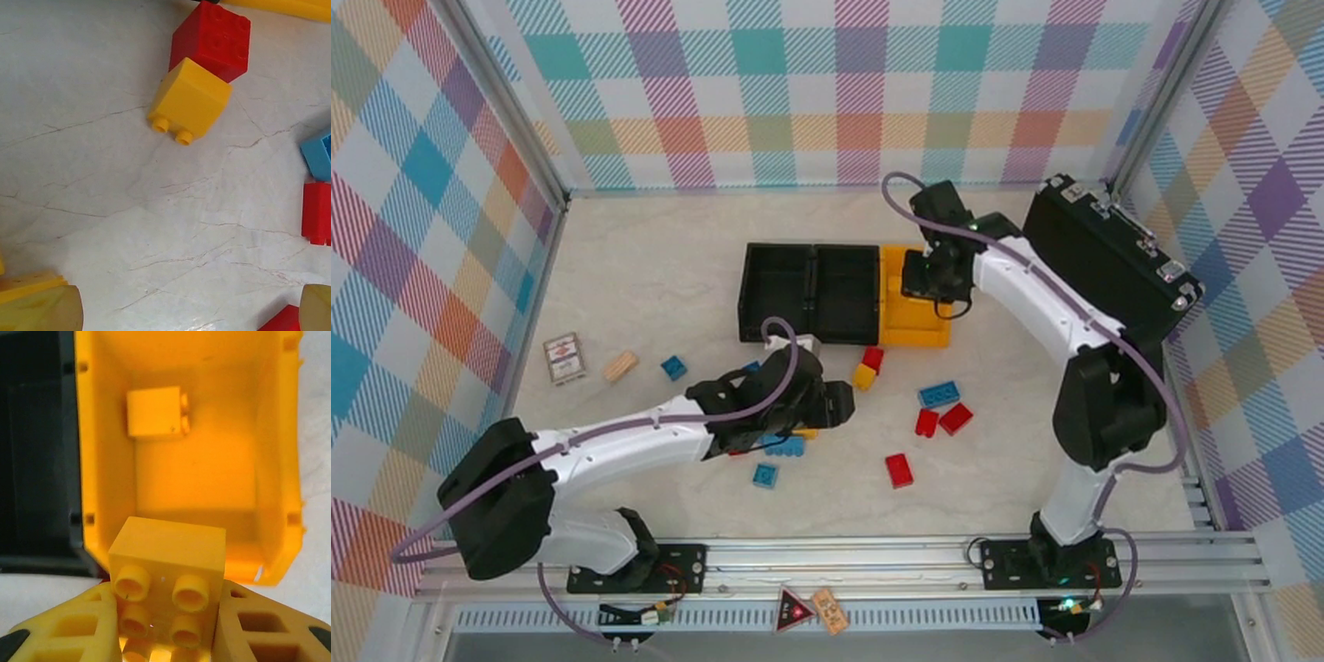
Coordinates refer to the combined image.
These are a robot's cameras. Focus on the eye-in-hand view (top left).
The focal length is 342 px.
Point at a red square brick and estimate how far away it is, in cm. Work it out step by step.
Pixel: (212, 41)
Endpoints: (206, 69), (220, 5)
Apparent size = sqrt((220 - 206)^2 + (69 - 5)^2) = 66 px
True size ≈ 3.4 cm
Distance = focal length * true size / apparent size = 342 * 3.4 / 66 = 17.6 cm
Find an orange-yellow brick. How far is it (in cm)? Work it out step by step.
Pixel: (189, 98)
Endpoints: (169, 132), (208, 71)
Apparent size = sqrt((208 - 169)^2 + (132 - 71)^2) = 72 px
True size ≈ 4.0 cm
Distance = focal length * true size / apparent size = 342 * 4.0 / 72 = 19.0 cm
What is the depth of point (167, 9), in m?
0.212
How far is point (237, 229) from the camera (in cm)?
21.7
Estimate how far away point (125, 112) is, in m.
0.192
